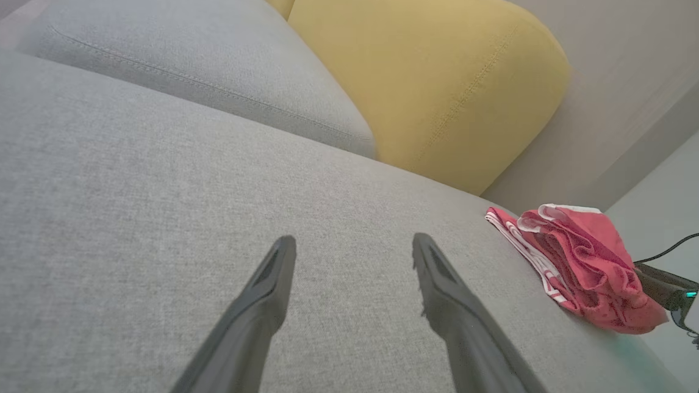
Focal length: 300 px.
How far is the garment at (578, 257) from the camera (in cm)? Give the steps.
True size ≈ 18.2 cm
Edge pixels: (539, 208), (640, 333)
Size in the image = √((640 - 539)² + (333 - 208)²) = 161 px
Distance = focal length · true size / size in the image = 300 · 18.2 / 161 = 33.9 cm
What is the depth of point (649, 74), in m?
0.56
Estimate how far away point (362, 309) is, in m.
0.17
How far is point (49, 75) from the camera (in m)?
0.20
